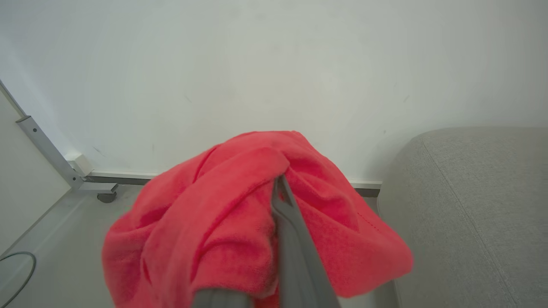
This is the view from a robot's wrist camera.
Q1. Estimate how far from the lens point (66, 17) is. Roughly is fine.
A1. 52 cm

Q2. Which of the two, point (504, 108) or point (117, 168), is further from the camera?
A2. point (117, 168)

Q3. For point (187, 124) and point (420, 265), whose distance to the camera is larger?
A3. point (187, 124)

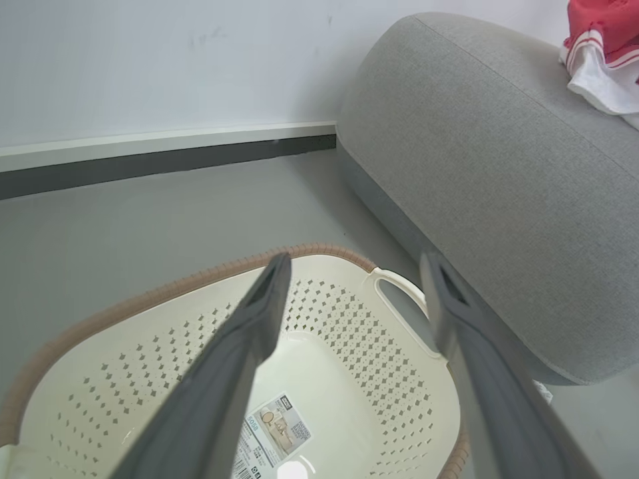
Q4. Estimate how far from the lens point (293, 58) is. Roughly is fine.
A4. 53 cm

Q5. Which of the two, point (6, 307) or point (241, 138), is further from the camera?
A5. point (241, 138)

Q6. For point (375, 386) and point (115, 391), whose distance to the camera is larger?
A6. point (375, 386)

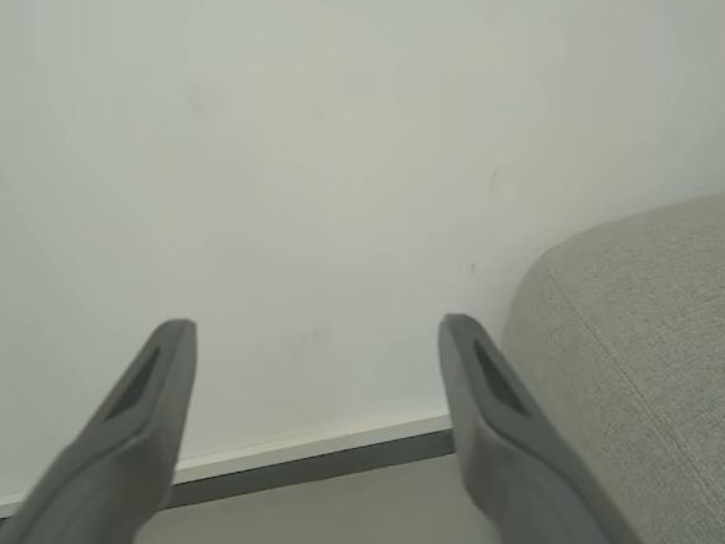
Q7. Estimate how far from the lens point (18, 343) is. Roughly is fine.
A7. 65 cm

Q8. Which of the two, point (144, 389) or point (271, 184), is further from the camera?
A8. point (271, 184)

